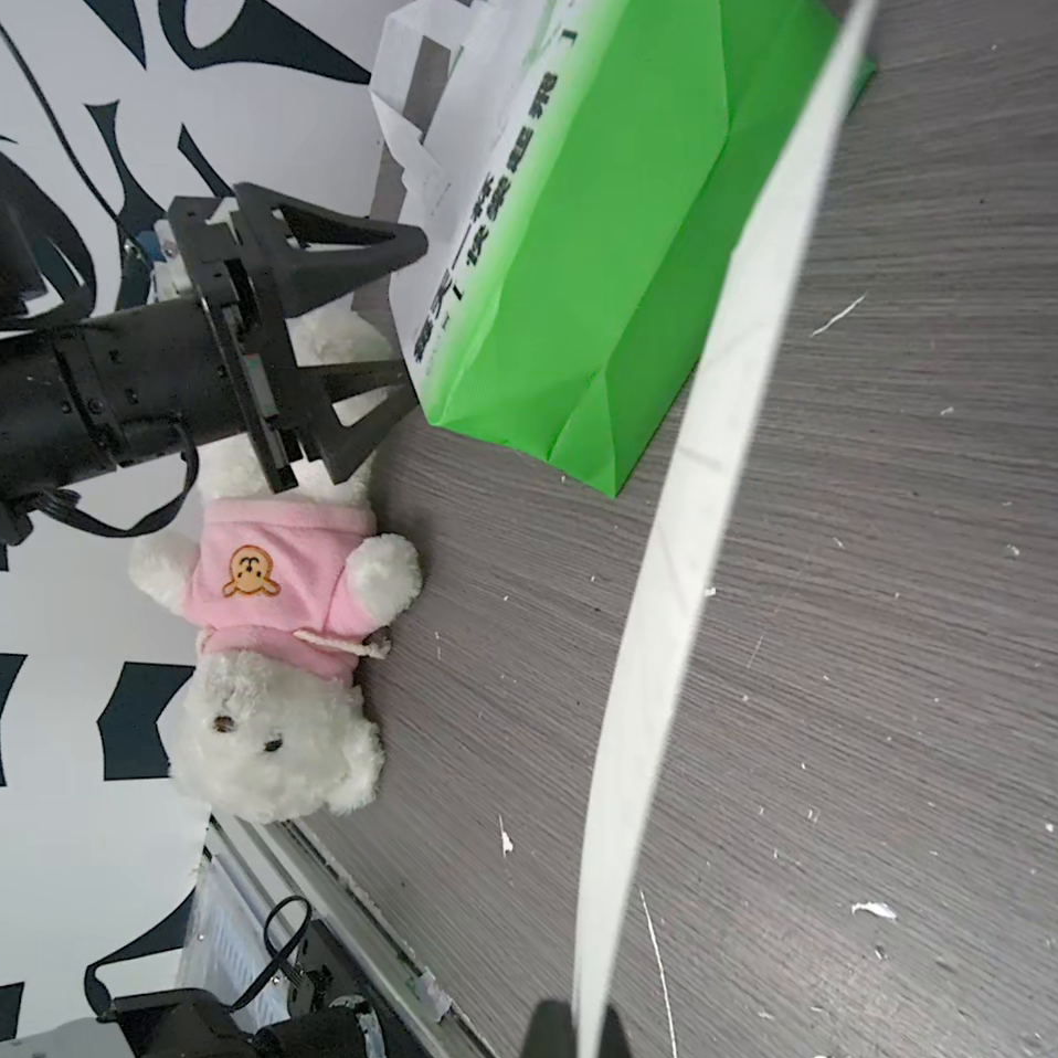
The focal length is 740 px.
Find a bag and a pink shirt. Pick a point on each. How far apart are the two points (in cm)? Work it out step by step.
Bag: pixel (588, 165), depth ~ 26.3 cm
Pink shirt: pixel (264, 589), depth ~ 47.3 cm
Difference in the image plane ~ 24.8 cm
Depth difference = 47.3 - 26.3 = 21.0 cm
Distance = sqrt(difference in the image plane**2 + depth difference**2) = sqrt(24.8**2 + 21.0**2) = 32.5 cm
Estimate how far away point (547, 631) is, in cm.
40.6
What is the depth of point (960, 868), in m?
0.248
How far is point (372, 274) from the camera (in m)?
0.313
